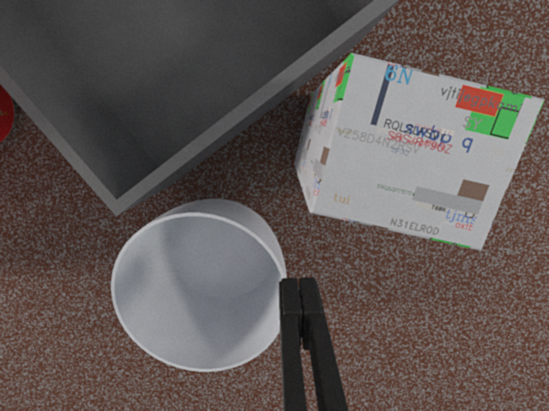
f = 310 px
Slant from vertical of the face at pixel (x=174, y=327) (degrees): 5°
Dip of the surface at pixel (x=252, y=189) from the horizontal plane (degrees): 0°
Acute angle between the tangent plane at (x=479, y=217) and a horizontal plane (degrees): 0°
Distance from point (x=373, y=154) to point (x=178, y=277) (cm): 17.7 centimetres
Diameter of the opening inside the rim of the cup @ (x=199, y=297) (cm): 8.7 centimetres
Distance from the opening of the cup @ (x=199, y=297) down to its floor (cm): 5.9 centimetres
